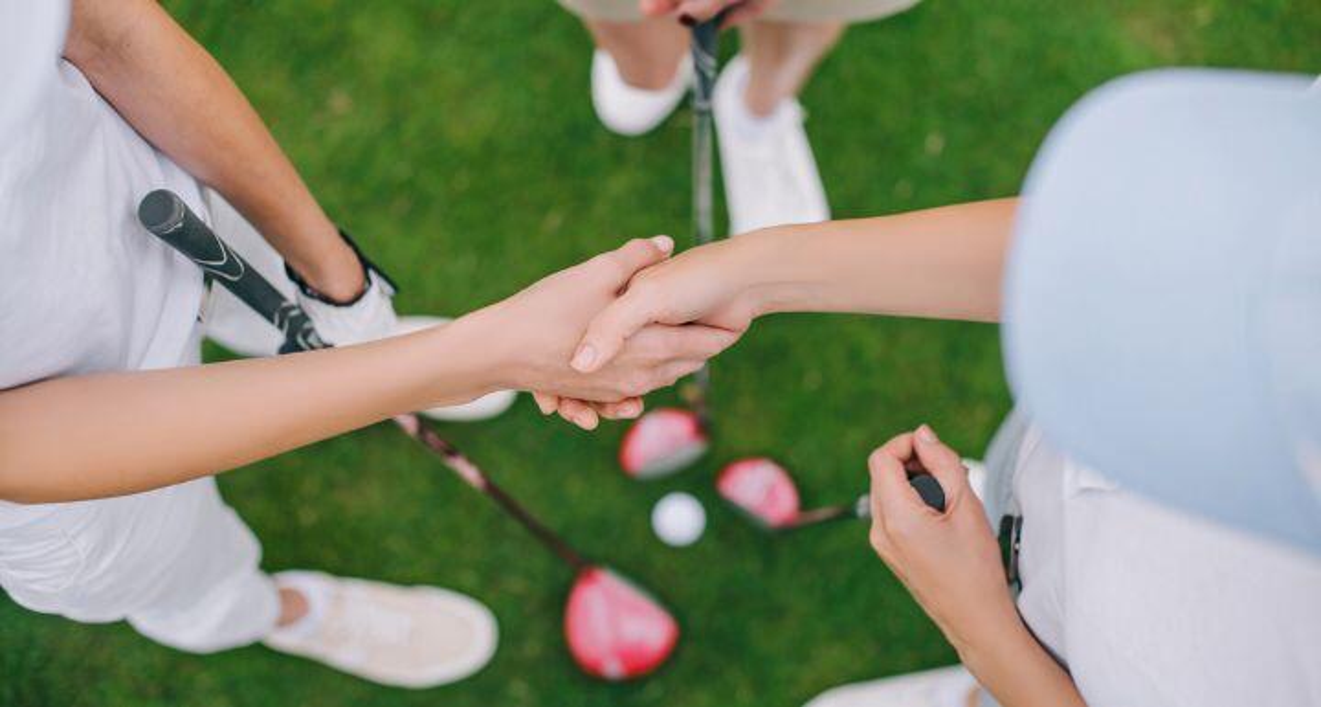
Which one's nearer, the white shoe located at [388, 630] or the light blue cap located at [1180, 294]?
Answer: The light blue cap.
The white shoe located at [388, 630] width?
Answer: Around 0.3 ft.
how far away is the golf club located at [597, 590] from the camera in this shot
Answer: Around 4.0 ft.
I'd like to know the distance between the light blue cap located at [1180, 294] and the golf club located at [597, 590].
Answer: Around 2.4 ft.
